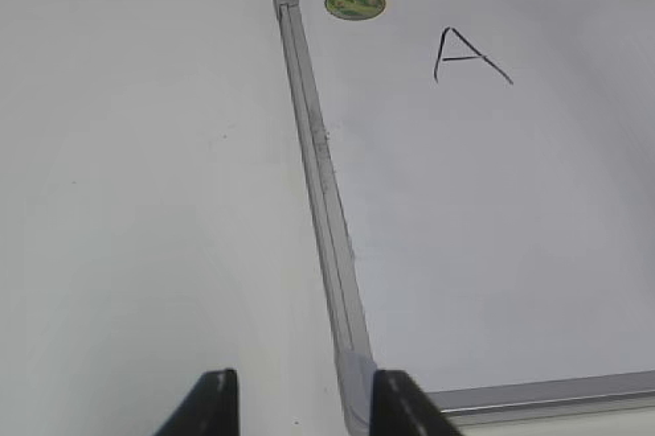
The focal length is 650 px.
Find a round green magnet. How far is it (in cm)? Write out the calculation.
Position in the image: (355, 3)
Edges: (326, 3), (385, 3)
Size in the image = 385 - 326 = 59 px
Actual size ≈ 5.5 cm
Depth = focal length · actual size / size in the image = 650 · 5.5 / 59 = 60.6 cm
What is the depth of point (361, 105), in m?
0.52
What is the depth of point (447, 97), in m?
0.53
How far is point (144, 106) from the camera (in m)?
0.53
